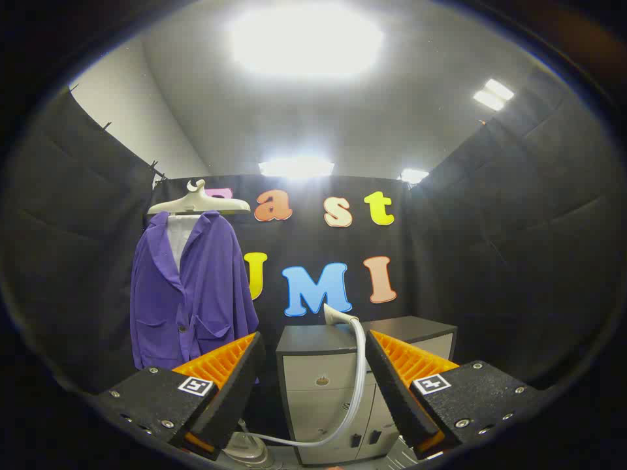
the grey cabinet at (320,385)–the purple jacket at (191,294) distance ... 42.7 cm
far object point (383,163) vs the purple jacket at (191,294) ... Point (383,163)
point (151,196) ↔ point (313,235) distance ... 120.1 cm
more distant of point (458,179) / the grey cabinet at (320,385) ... Point (458,179)
